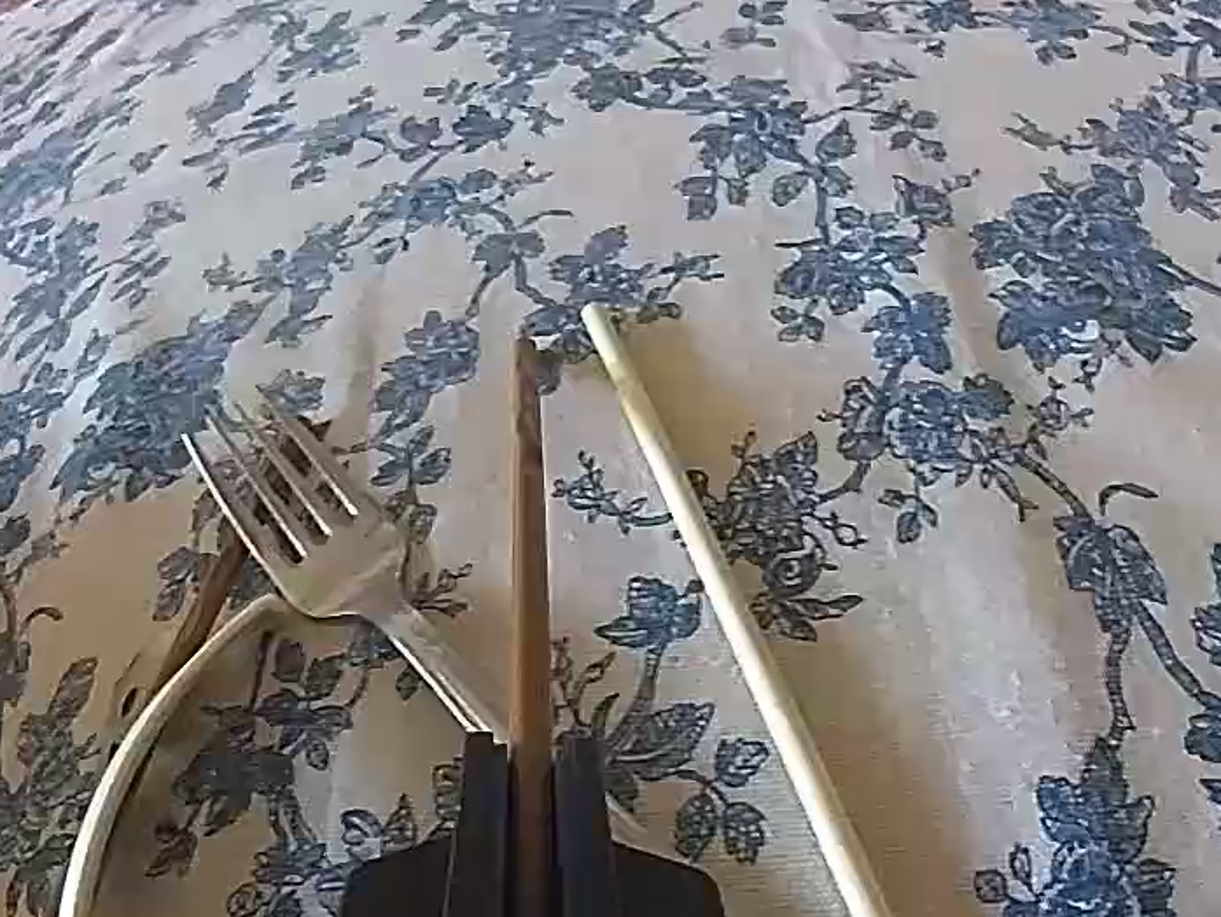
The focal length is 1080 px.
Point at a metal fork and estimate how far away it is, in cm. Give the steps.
Pixel: (317, 531)
Edges: (304, 615), (404, 545)
Size in pixels = √((404 - 304)² + (615 - 545)²) = 122 px
Actual size ≈ 2.5 cm
Depth = focal length · actual size / size in pixels = 1080 · 2.5 / 122 = 22.1 cm
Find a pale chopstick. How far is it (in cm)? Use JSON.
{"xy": [812, 791], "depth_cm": 15.7}
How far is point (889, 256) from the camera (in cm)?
22.8
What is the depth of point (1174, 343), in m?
0.192
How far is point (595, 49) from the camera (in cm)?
33.0
